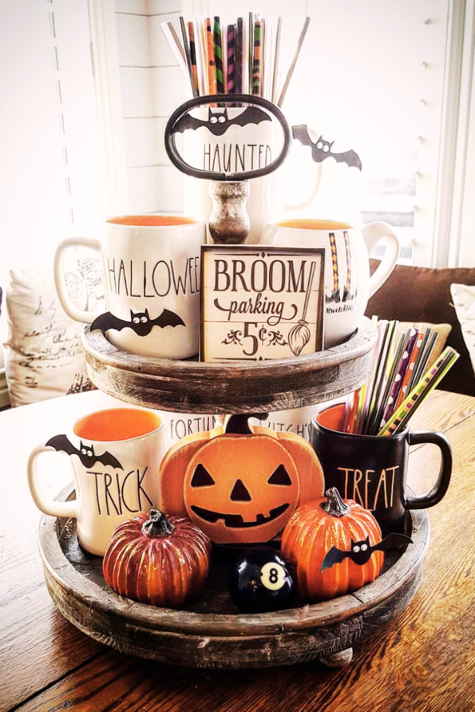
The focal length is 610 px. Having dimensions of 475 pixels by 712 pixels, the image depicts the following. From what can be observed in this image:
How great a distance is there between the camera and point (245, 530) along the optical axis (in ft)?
2.25

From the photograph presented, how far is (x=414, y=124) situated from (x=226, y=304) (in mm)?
1883

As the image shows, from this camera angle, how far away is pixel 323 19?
2.28 meters

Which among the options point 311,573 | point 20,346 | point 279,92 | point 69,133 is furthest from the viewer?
point 69,133

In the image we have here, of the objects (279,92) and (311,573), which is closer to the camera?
(311,573)

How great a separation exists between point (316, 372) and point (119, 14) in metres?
2.62

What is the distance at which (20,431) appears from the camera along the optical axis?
1.11 meters

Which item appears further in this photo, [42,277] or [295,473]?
[42,277]

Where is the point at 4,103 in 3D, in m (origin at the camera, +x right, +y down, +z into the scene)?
(-0.87, -0.94, 2.27)

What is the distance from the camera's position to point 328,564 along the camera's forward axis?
0.57 m

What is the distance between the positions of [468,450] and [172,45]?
754 millimetres

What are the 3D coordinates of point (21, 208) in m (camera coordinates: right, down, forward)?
(-0.85, -0.58, 2.39)

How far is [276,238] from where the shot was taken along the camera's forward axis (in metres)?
0.65

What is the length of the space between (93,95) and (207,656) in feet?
8.53

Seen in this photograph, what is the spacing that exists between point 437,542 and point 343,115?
76.5 inches

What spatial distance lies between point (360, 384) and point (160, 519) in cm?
24

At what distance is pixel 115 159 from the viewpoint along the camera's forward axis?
2.79m

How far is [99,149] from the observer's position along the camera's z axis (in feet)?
9.00

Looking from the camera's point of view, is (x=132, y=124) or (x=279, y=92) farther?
(x=132, y=124)

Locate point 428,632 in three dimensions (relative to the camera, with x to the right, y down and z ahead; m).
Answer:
(0.19, 0.27, 0.60)

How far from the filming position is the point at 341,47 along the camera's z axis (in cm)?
225

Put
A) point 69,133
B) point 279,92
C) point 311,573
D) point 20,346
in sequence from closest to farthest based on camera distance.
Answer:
point 311,573
point 279,92
point 20,346
point 69,133

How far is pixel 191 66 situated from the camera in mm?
657
